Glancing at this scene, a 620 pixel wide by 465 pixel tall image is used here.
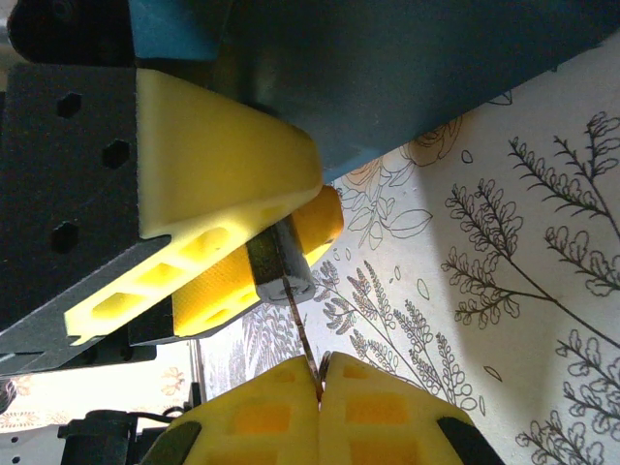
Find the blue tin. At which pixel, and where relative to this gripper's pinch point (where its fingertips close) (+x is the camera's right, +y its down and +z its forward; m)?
(436, 68), offset (0.024, -0.068, -0.018)

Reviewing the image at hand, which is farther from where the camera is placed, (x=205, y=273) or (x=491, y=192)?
(x=205, y=273)

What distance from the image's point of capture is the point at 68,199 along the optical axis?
6.8 centimetres

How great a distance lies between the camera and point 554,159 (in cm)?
7.3

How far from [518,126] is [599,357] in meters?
0.048

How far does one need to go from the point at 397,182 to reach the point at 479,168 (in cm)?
3.4

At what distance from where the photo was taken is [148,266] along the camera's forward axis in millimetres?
71

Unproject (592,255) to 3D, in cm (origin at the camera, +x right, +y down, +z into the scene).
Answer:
(4.8, 0.4, 6.4)

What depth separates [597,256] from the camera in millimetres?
64

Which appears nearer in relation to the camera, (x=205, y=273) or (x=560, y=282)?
(x=560, y=282)

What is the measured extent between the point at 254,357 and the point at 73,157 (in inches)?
8.59

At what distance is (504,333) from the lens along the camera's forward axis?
79 millimetres

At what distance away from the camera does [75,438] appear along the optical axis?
38.2cm

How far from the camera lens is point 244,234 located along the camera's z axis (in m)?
0.081

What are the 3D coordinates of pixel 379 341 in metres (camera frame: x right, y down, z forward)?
(0.022, 0.035, 0.123)

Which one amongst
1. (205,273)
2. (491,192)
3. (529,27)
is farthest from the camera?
(205,273)

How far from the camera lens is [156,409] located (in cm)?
75.4

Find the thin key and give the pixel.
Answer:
(303,337)

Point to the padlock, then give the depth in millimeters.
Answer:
[279,263], 85 millimeters

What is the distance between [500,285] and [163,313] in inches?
3.69
